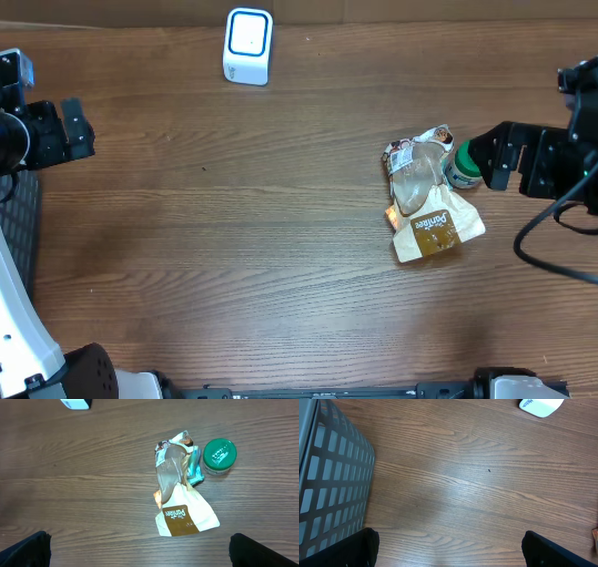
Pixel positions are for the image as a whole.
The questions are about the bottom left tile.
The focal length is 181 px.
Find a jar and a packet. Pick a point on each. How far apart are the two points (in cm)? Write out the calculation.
Jar: at (219, 455), depth ≈ 36.9 cm
Packet: at (186, 519), depth ≈ 35.9 cm
Offset across the image ≈ 14.5 cm
Depth offset = 36.9 - 35.9 = 1.0 cm
Distance = sqrt(offset across the image^2 + depth offset^2) = sqrt(14.5^2 + 1.0^2) = 14.5 cm
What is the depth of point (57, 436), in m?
0.613
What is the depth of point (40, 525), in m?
0.567
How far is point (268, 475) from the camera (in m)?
0.410
